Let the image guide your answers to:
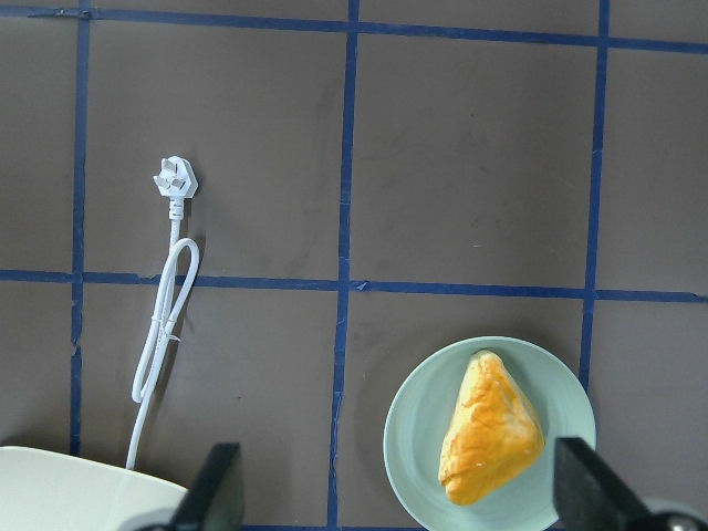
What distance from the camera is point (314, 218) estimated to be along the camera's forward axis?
18.93 inches

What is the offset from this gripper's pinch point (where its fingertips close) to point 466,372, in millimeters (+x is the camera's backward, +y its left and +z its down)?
(-314, -90, 41)

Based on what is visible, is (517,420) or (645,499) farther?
(645,499)

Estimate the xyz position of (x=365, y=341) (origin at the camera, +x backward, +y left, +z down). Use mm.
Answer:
(-489, -9, 72)

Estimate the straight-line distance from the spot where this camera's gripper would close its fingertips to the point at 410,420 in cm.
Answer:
33.6

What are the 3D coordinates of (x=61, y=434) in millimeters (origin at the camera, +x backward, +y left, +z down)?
(-480, 276, 158)

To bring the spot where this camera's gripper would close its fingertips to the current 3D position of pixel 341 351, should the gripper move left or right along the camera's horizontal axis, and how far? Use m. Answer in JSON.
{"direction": "left", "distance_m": 0.026}

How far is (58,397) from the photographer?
479mm

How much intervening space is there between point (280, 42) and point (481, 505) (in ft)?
1.550

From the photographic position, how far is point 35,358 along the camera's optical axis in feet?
1.569

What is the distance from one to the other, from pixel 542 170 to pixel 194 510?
454 mm

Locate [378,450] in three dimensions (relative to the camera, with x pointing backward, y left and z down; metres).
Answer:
(-0.494, -0.022, 0.178)

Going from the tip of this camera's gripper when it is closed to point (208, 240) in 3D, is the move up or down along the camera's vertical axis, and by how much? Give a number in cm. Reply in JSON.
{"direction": "up", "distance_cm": 8.1}

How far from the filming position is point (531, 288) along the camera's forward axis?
19.39 inches

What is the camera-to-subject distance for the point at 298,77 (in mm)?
474

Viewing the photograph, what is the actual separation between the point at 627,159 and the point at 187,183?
16.14 inches

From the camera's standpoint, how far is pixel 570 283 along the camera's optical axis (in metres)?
0.494

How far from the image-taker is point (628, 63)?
486mm

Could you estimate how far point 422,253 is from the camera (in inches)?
19.15

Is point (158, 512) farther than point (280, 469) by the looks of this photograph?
No

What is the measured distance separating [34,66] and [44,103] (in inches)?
1.33

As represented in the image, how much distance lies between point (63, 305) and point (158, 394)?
0.120m

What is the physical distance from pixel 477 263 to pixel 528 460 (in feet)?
0.597

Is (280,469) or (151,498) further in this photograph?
(280,469)

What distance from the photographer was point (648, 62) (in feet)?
1.595
